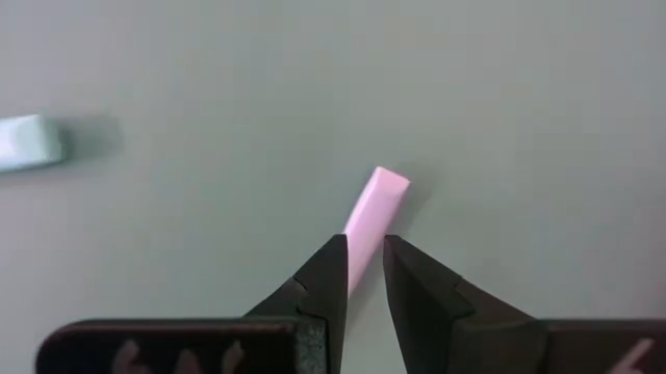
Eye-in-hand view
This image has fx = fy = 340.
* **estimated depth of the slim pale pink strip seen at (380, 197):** 13.8 cm
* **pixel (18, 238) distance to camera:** 13.8 cm
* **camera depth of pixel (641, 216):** 15.0 cm
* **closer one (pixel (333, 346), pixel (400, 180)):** pixel (333, 346)
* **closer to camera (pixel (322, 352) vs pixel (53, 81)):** pixel (322, 352)
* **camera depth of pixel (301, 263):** 14.5 cm
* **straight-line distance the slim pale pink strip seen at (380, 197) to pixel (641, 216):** 12.0 cm
